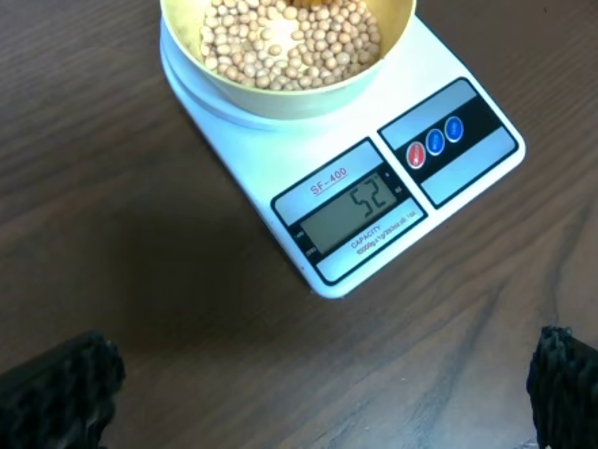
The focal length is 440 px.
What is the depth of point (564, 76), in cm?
29.5
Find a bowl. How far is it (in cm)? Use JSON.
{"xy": [263, 103], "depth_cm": 21.4}
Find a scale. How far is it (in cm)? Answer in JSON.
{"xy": [354, 177], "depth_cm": 24.1}
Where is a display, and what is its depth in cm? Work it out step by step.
Location: (366, 200)
Edges: (311, 238), (386, 186)
Size in the image = √((386 - 311)² + (238 - 186)²) = 91 px
Actual size ≈ 5.1 cm
Depth = focal length × actual size / size in the image = 440 × 5.1 / 91 = 24.7 cm
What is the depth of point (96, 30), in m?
0.29
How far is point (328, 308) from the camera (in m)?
0.24
